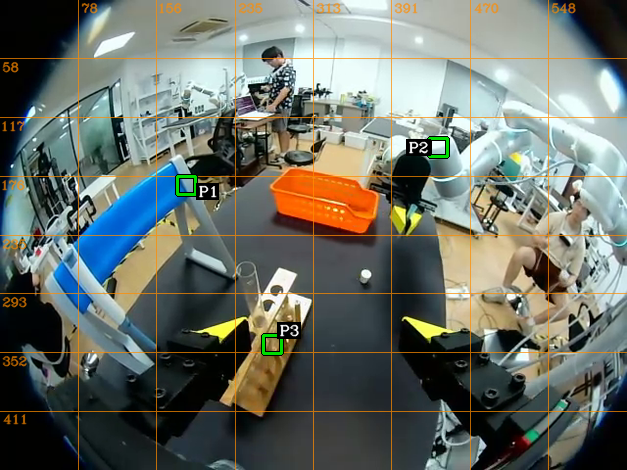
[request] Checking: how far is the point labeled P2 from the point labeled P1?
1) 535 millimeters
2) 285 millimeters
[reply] 1
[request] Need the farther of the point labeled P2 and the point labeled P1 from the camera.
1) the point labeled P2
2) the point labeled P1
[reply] 1
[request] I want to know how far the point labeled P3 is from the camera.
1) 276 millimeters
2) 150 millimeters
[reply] 1
